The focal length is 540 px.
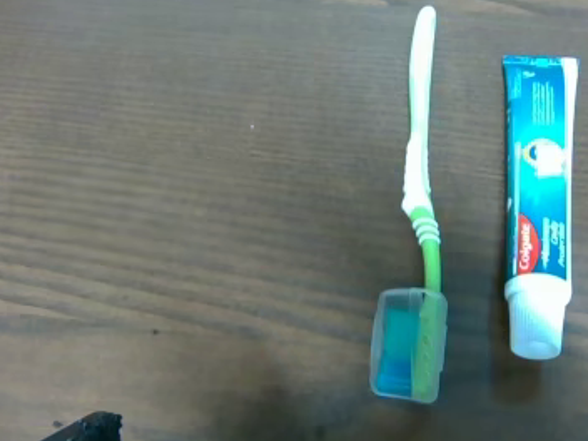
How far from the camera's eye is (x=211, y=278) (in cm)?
20.8

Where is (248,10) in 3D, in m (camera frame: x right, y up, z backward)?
(-0.022, 0.106, -0.286)

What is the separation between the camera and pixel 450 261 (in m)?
0.20

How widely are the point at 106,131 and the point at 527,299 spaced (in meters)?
0.19

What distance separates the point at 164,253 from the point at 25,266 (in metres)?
0.05

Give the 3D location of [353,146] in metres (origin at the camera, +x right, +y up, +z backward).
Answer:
(0.026, 0.031, -0.231)

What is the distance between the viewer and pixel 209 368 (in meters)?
0.19

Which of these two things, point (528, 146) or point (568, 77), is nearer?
point (528, 146)

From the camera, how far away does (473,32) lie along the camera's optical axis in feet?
0.85

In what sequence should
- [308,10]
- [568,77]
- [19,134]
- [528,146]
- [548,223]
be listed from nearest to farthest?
[548,223], [528,146], [568,77], [19,134], [308,10]

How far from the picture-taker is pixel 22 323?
210mm

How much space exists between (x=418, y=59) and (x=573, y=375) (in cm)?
15.5

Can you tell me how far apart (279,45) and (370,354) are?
159 mm

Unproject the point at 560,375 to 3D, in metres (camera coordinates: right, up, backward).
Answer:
(0.089, -0.052, -0.170)

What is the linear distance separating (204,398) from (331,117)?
0.419 feet

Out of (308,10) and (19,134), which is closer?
(19,134)

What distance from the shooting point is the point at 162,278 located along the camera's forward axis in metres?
0.21

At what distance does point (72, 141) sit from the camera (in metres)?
0.25

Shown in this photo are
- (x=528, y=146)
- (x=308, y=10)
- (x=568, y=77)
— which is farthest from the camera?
(x=308, y=10)

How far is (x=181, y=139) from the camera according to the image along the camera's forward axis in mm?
246

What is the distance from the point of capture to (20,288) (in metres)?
0.22

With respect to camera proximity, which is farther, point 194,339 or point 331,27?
point 331,27

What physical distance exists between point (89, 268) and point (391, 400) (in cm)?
12.4
